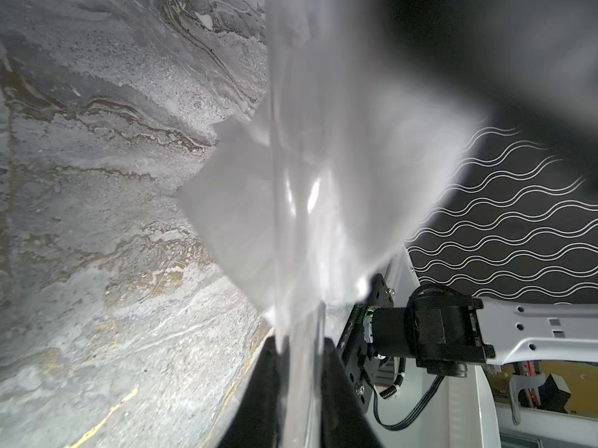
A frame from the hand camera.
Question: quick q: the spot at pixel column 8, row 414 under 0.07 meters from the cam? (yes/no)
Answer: no

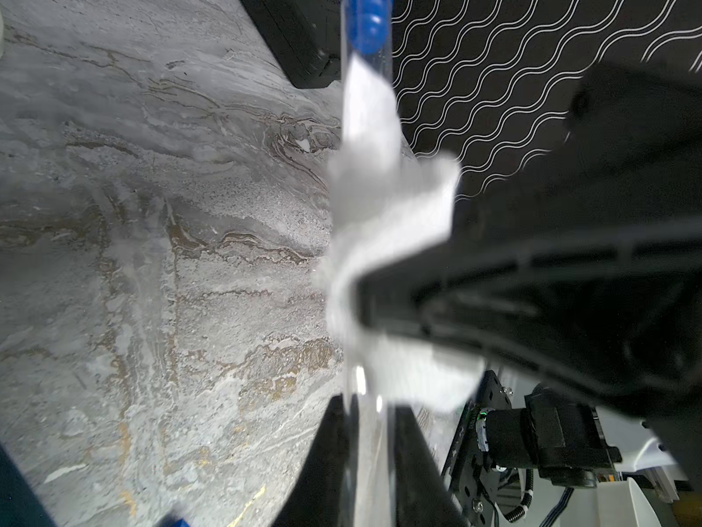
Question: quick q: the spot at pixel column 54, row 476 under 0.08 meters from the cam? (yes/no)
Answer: no

